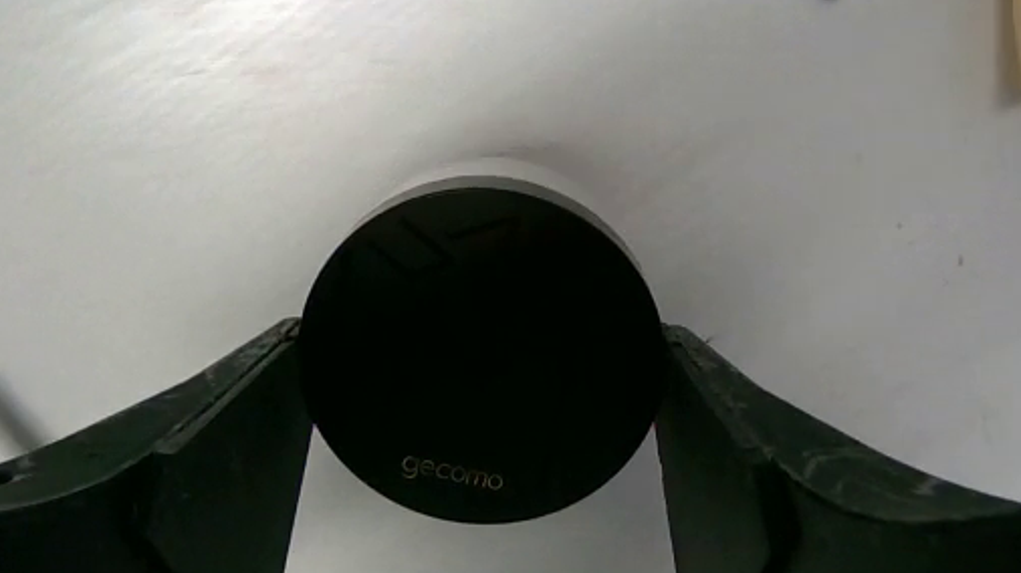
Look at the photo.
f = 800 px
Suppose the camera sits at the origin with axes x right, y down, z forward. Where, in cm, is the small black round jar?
(-0.5, 0.7, 12.8)

